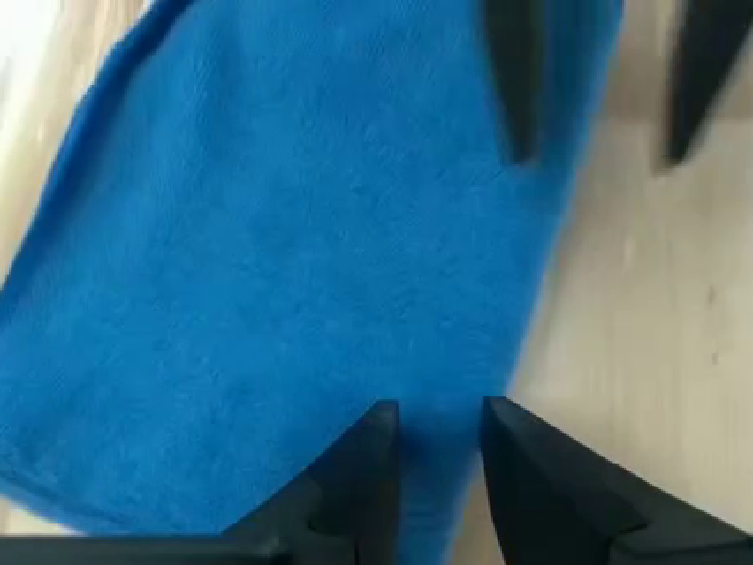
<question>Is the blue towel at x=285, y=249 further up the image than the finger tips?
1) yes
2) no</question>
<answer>1</answer>
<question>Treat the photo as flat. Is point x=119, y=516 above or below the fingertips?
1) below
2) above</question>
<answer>1</answer>
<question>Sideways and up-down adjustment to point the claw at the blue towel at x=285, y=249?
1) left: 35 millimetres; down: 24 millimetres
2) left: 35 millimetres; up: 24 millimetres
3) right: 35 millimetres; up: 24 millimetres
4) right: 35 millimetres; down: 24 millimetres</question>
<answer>2</answer>
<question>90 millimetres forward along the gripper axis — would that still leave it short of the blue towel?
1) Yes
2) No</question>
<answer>2</answer>
